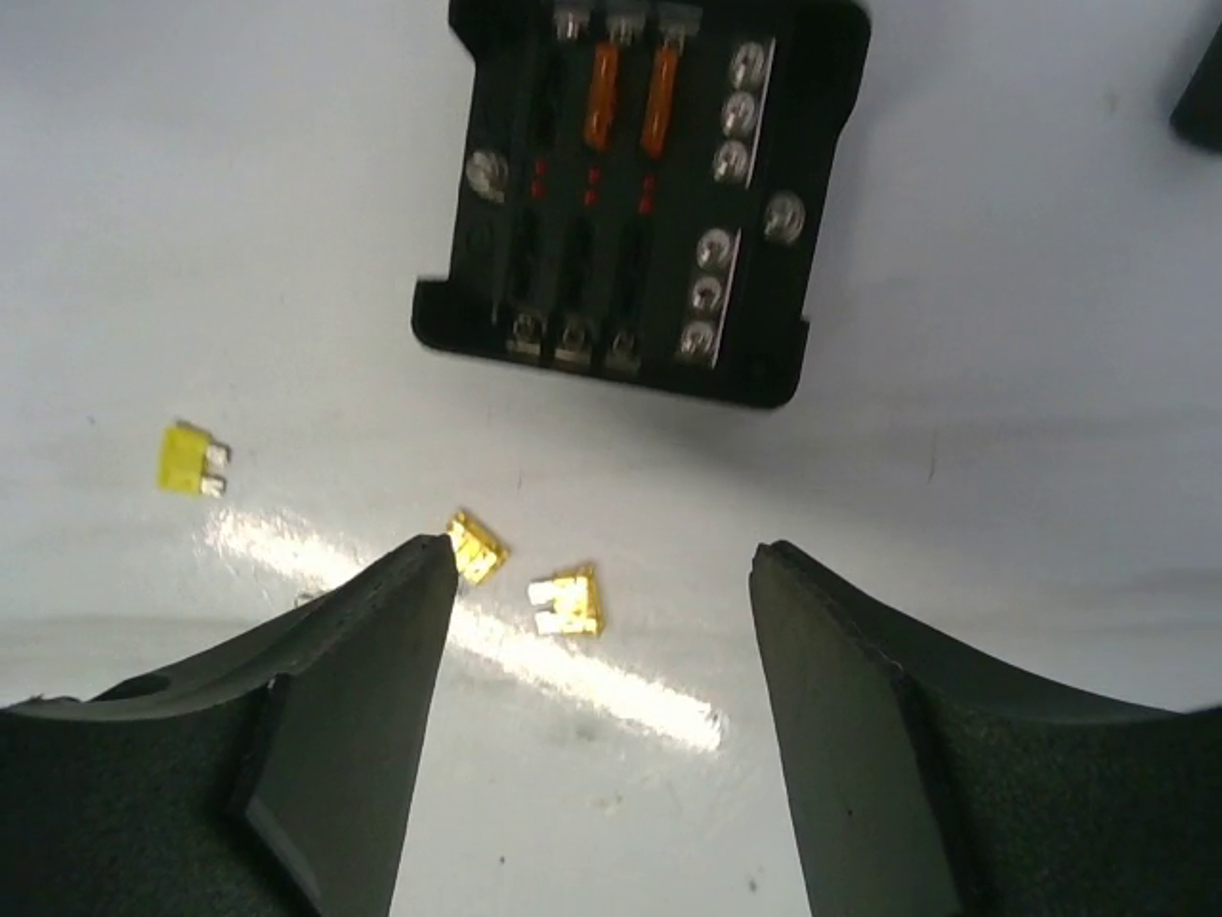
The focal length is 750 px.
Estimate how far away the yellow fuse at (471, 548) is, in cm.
21.4
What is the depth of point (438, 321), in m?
0.17
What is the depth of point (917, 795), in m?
0.07
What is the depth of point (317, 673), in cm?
8.2
